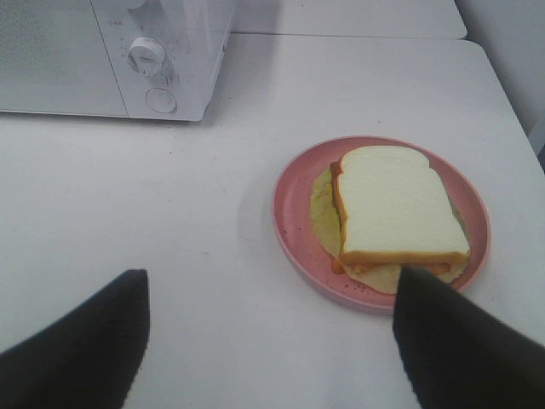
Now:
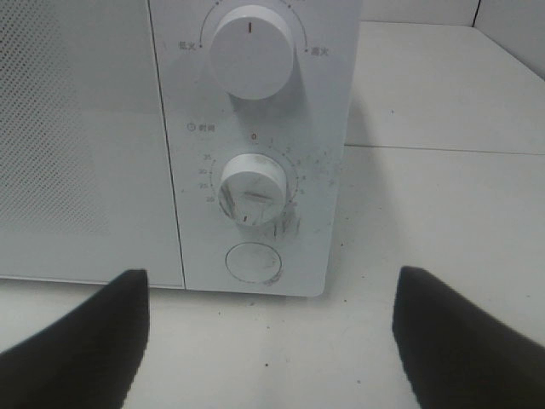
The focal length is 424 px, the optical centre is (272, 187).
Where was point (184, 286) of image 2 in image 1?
[127, 116]
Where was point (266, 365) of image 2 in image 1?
[170, 152]
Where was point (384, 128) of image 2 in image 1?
[291, 18]
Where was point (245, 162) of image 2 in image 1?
[139, 41]
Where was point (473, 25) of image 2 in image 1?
out of view
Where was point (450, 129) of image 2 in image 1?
[341, 18]
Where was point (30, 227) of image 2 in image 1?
[39, 82]
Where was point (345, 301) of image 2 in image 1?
[221, 125]
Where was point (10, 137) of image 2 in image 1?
[22, 31]
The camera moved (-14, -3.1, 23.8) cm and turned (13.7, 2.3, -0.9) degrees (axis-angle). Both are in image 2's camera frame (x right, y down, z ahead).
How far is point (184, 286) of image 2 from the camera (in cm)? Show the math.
Match in image 1: (127, 116)
Lens distortion: small
Corrected for the turn = (127, 116) rotated by (-13.7, -2.3, 0.9) degrees = (110, 215)
Disparity in x = 110 - 184 = -74 px
Pixels from centre = 110 - 272 = -162 px
Depth = (focal length × move right - pixels from centre × move ahead) / disparity = (424 × (-14) - (-162) × 23.8) / (-74) = (-5936 - (-3855.6)) / (-74) = -2080.4 / (-74) = 28.1 cm
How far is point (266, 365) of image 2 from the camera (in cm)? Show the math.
Match in image 1: (170, 152)
Lens distortion: small
Corrected for the turn = (170, 152) rotated by (-13.7, -2.3, 0.9) degrees = (151, 252)
Disparity in x = 151 - 266 = -115 px
Pixels from centre = 151 - 272 = -121 px
Depth = (focal length × move right - pixels from centre × move ahead) / disparity = (424 × (-14) - (-121) × 23.8) / (-115) = (-5936 - (-2879.8)) / (-115) = -3056.2 / (-115) = 26.6 cm
